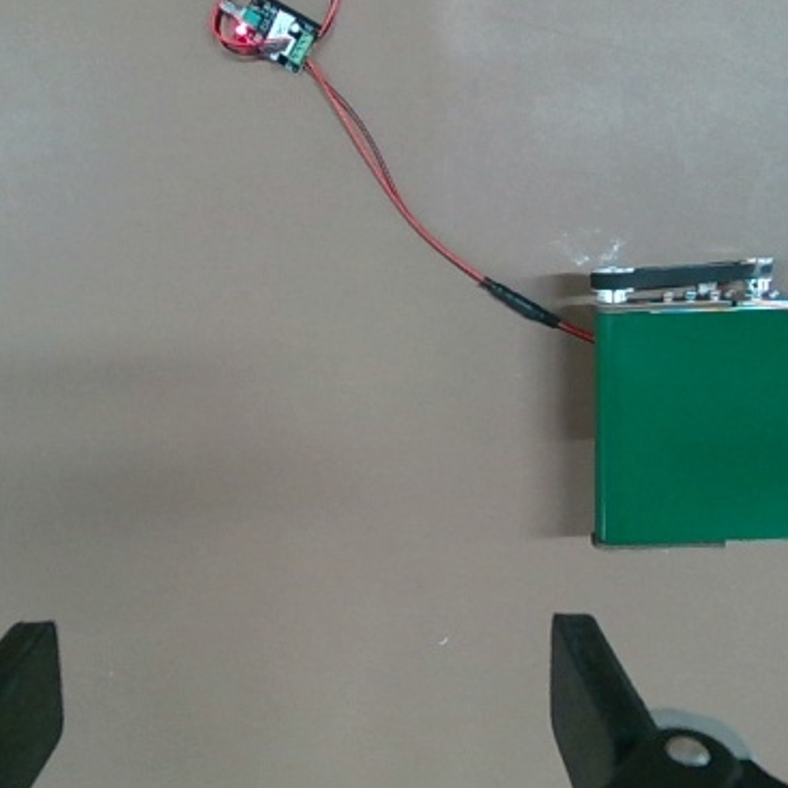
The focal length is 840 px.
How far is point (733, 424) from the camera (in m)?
0.514
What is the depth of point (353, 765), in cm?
63.0
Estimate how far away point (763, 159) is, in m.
0.557
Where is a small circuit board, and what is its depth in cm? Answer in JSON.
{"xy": [286, 33], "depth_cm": 54.4}
